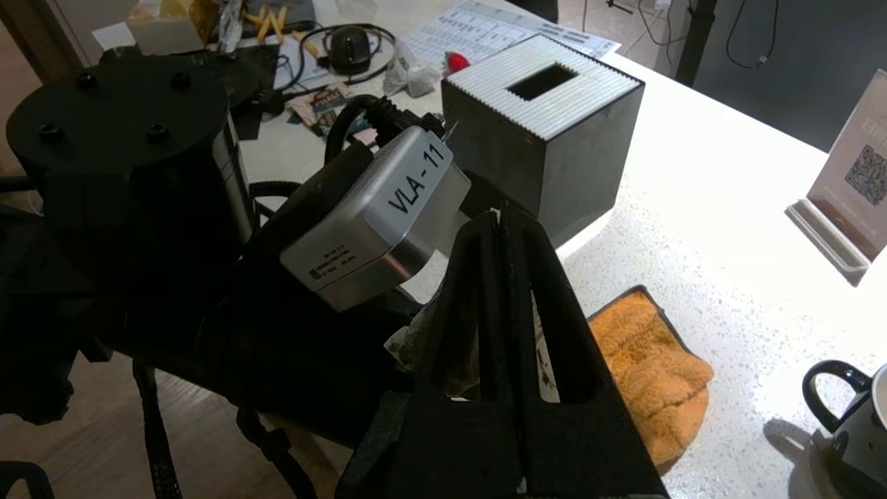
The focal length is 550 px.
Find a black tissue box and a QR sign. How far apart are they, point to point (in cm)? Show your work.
Black tissue box: pixel (542, 133), depth ≈ 45.1 cm
QR sign: pixel (886, 166), depth ≈ 49.0 cm
Gap in the image plane ≈ 32.6 cm
Depth gap = 49.0 − 45.1 = 3.9 cm
Total distance = √(gap in the image plane² + depth gap²) = √(32.6² + 3.9²) = 32.8 cm
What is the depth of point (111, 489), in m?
1.245
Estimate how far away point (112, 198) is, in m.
0.153
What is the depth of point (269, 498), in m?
1.200
